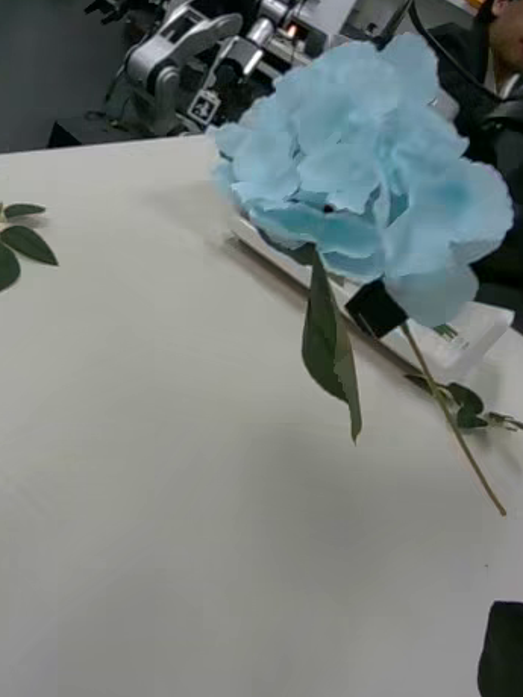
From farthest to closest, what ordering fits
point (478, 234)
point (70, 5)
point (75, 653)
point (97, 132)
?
point (70, 5) > point (97, 132) > point (75, 653) > point (478, 234)

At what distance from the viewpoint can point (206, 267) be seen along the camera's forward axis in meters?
0.687

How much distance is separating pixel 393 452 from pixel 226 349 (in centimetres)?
18.8

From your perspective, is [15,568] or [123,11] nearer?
[15,568]

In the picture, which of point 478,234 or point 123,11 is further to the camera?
point 123,11

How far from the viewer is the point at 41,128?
2678 millimetres

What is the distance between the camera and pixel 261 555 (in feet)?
1.340

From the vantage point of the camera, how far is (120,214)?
2.236 ft

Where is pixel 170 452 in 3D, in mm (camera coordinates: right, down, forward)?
(-67, 76, 439)

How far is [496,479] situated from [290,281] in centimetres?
33.1

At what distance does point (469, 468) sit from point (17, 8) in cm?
459.5

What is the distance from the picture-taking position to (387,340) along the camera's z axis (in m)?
0.710

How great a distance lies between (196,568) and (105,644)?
7.7 centimetres

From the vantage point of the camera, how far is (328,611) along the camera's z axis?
0.402m

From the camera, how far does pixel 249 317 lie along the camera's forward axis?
25.42 inches

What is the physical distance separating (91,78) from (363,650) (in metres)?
3.848

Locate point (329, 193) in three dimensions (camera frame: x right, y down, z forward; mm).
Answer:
(29, -66, 251)

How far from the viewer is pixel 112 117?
292.3 cm

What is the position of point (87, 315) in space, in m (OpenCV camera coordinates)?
(-0.152, -0.029, 0.510)

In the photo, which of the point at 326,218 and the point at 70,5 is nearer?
the point at 326,218

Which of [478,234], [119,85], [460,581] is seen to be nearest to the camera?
[478,234]

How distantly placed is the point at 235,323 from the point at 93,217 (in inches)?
7.91

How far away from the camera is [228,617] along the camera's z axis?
1.181 feet
